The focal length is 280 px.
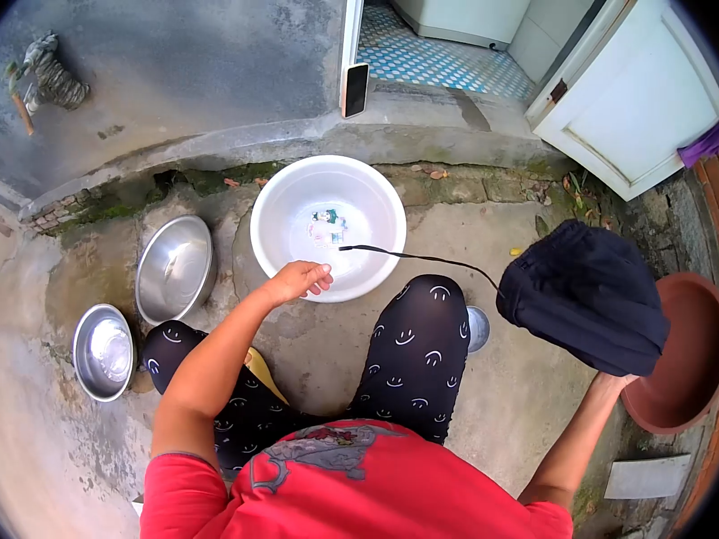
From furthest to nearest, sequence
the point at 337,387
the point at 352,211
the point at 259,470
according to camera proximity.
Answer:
the point at 352,211
the point at 337,387
the point at 259,470

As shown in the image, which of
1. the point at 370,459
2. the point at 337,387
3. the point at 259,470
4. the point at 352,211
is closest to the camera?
the point at 259,470

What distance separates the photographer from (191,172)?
0.794 meters

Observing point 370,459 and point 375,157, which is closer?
point 370,459

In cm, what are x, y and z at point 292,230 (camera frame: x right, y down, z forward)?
(-20.4, -11.8, 82.4)

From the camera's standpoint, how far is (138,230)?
848 mm

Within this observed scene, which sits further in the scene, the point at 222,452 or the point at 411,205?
the point at 411,205

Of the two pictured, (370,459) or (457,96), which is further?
(457,96)

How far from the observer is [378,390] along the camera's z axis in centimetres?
42.7

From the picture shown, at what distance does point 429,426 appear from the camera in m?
0.397

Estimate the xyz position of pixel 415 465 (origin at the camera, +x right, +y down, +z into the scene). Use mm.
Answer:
(65, 213, 244)

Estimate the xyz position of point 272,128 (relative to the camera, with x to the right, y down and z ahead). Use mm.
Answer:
(-260, -433, 739)

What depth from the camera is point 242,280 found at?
0.807m

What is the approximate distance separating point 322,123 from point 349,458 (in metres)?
0.823

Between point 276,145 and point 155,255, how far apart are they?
1.960ft

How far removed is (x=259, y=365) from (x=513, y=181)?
116.0 centimetres

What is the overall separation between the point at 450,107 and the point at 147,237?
47.63 inches

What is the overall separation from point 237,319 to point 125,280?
0.881 meters

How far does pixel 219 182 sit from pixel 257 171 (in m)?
0.147

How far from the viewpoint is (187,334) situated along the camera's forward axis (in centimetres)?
37.7

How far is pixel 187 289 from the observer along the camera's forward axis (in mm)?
857

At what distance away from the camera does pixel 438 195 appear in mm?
932

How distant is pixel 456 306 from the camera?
1.246 ft
